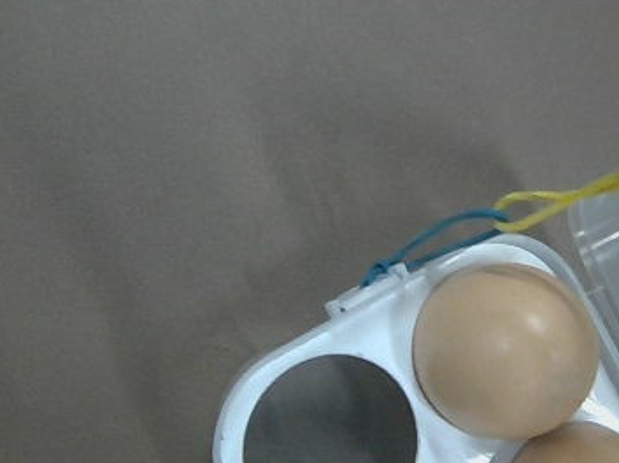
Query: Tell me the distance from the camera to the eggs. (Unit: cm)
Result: 18.5 cm
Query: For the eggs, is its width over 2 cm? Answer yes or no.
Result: yes
